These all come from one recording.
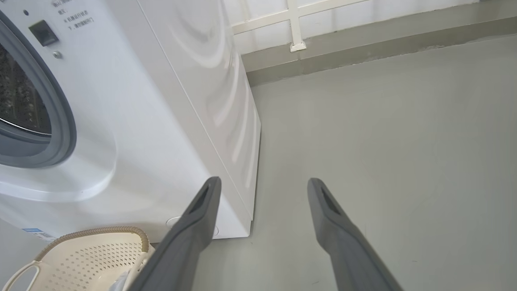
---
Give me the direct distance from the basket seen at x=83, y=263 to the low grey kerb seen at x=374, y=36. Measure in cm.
Approximately 120.5 cm
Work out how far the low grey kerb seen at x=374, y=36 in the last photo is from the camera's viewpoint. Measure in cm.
Approximately 89.3 cm
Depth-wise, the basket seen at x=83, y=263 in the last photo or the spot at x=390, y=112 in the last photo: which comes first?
The basket seen at x=83, y=263 in the last photo
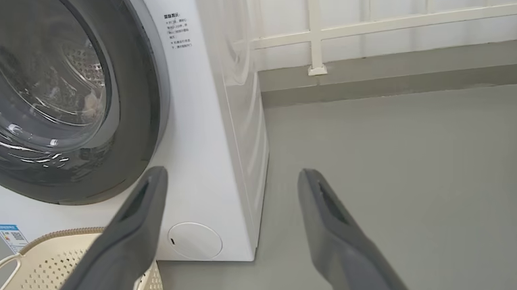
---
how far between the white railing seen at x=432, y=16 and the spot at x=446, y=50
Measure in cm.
Approximately 19.8 cm
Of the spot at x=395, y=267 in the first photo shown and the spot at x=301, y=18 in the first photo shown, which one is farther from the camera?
The spot at x=301, y=18 in the first photo shown
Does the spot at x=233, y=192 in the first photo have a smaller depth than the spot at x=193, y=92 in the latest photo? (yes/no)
Yes
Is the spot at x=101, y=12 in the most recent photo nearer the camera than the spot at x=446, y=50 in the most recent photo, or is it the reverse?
The spot at x=101, y=12 in the most recent photo
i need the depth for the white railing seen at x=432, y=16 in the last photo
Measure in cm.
Approximately 113.6 cm
